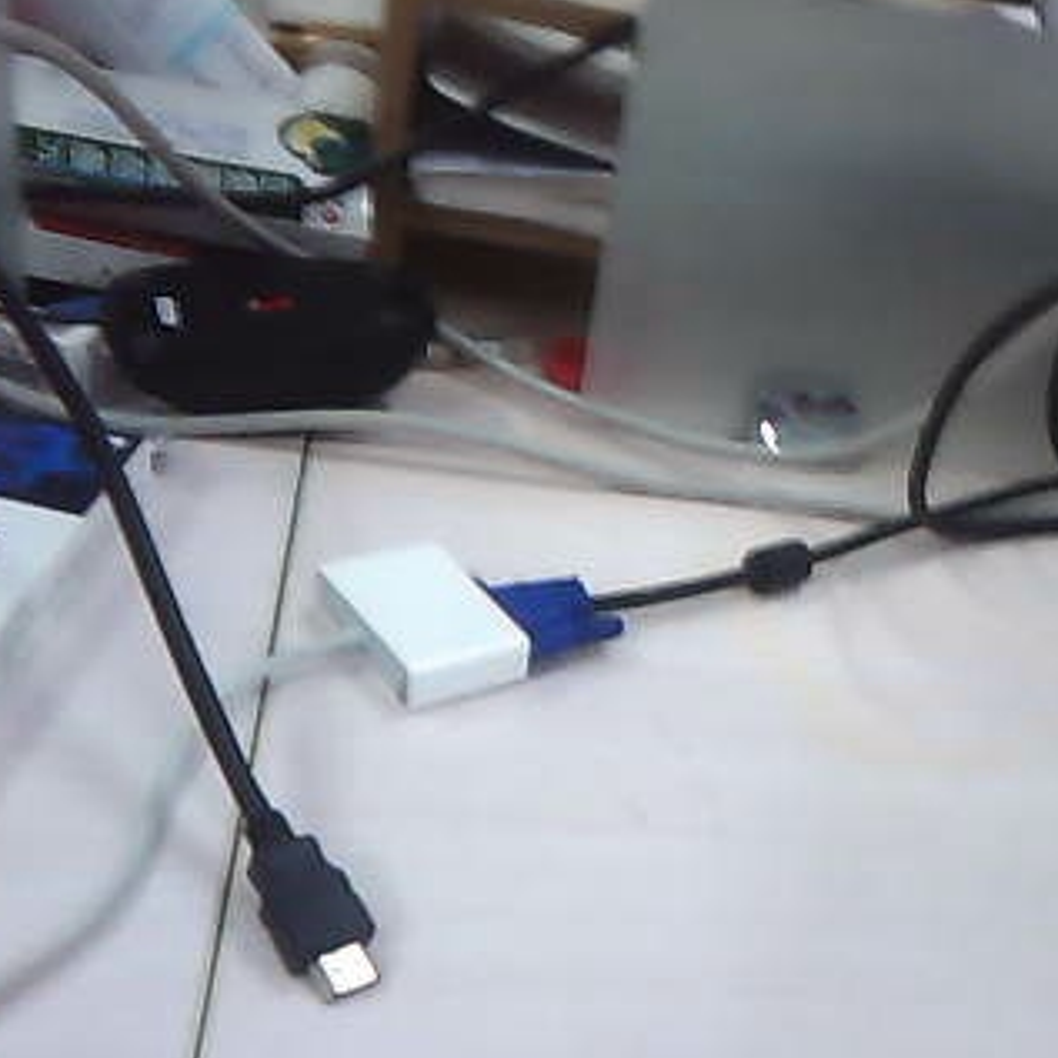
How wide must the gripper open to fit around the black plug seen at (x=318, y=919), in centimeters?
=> 2.0 centimeters
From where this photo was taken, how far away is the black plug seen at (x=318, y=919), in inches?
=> 13.4 inches
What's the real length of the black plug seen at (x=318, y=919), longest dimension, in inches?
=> 1.8 inches
